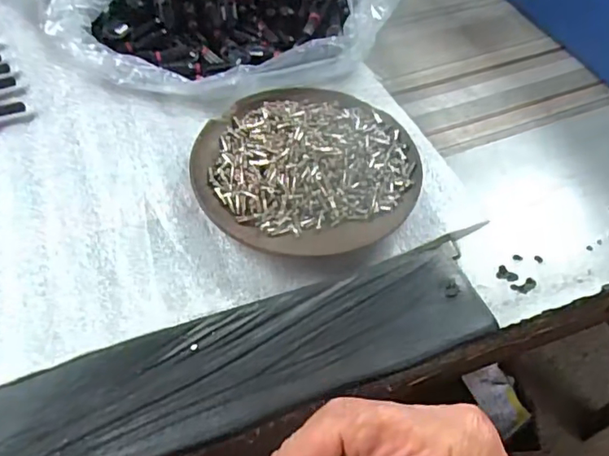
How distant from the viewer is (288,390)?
22.4 centimetres

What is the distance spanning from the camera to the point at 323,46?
13.24 inches

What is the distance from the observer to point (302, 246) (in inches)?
10.59

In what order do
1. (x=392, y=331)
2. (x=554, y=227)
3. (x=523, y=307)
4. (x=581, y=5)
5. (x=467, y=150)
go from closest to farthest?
(x=392, y=331) → (x=523, y=307) → (x=554, y=227) → (x=467, y=150) → (x=581, y=5)

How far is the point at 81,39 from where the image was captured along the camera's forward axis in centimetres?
31.6

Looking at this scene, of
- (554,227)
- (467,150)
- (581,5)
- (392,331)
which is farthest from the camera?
(581,5)

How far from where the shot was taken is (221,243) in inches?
10.75

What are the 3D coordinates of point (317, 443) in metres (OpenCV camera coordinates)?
(0.004, 0.070, 0.180)

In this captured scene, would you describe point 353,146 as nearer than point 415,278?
No

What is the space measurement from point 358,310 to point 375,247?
41 millimetres

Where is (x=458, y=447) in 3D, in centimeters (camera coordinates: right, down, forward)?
(4.9, 6.9, 17.5)

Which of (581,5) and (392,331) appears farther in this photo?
(581,5)

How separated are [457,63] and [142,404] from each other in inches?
11.28

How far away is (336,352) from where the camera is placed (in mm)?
234

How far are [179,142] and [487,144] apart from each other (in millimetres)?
178

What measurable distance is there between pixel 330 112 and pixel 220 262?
10.1cm

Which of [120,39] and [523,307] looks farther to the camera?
[120,39]

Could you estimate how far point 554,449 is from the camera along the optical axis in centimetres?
84.3

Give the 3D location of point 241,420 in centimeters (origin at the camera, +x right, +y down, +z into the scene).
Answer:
(-2.4, 7.5, 21.6)

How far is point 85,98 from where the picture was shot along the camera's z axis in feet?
1.062

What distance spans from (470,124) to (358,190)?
10.4cm

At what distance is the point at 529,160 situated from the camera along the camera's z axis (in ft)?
1.060

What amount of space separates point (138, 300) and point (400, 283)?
118 millimetres
